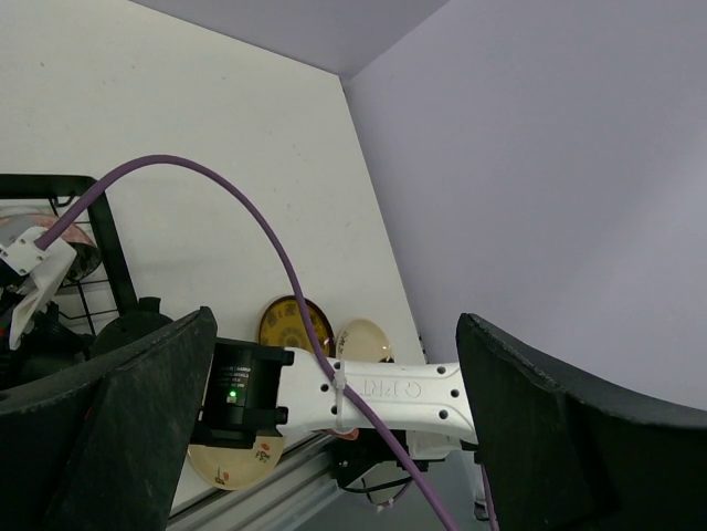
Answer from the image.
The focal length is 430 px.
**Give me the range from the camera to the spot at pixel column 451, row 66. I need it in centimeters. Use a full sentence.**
The estimated depth of the spot at pixel column 451, row 66 from the camera is 87.7 cm.

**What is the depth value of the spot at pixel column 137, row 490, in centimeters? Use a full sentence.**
The estimated depth of the spot at pixel column 137, row 490 from the camera is 9.7 cm.

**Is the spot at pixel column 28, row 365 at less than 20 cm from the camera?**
No

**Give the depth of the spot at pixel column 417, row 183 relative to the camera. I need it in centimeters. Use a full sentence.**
The camera is separated from the spot at pixel column 417, row 183 by 95.7 cm.

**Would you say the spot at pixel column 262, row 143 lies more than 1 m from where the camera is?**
No

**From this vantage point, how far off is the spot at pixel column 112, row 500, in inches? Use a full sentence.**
In camera coordinates, the spot at pixel column 112, row 500 has a depth of 3.4 in.

